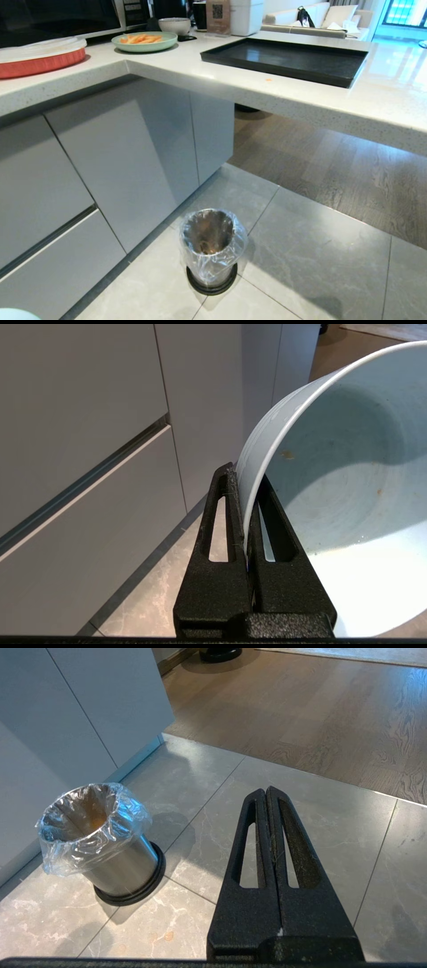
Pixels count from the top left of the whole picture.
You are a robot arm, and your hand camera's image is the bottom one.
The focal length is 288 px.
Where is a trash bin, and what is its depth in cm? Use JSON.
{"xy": [104, 848], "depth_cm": 62.5}
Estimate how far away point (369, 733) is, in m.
1.166
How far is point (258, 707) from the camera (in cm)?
139.0
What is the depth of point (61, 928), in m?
0.795
